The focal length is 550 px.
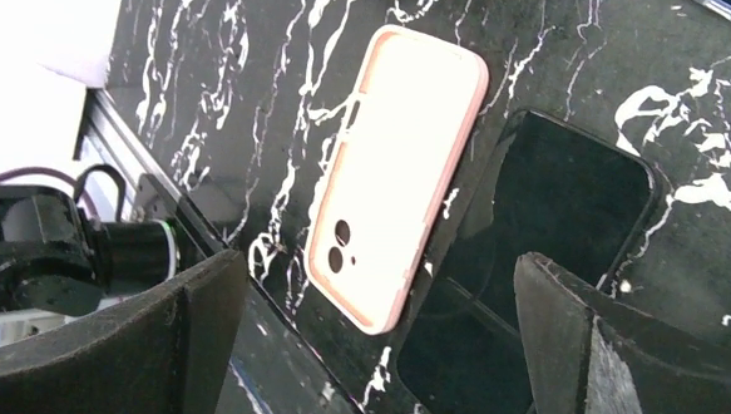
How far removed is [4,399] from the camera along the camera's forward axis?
0.205 ft

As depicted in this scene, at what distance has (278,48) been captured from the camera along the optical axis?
0.371 meters

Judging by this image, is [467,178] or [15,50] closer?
[467,178]

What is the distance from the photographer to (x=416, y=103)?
10.70 inches

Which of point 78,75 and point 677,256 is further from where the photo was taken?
point 78,75

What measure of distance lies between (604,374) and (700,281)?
0.408ft

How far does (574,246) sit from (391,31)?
14.7 centimetres

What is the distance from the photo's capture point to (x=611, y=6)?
0.662 ft

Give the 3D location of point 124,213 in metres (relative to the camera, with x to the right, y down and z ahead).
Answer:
(-0.246, 0.007, 0.576)

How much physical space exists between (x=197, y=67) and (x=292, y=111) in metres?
0.151

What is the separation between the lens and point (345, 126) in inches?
12.30

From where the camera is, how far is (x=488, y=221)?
0.777 feet

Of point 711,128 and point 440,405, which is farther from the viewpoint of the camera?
point 440,405

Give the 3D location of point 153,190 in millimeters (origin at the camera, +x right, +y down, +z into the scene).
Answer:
(-196, -16, 521)

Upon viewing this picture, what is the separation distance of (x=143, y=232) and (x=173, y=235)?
0.076 feet

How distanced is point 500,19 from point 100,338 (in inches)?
8.30

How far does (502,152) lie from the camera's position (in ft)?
0.762

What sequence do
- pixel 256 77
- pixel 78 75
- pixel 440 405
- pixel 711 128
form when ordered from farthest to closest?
1. pixel 78 75
2. pixel 256 77
3. pixel 440 405
4. pixel 711 128

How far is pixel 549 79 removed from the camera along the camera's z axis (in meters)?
0.222

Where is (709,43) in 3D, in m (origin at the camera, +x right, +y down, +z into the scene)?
(0.118, -0.056, 0.176)

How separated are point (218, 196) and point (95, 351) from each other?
1.174 feet

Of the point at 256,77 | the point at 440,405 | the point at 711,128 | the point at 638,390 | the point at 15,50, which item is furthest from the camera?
the point at 15,50

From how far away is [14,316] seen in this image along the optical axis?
385mm
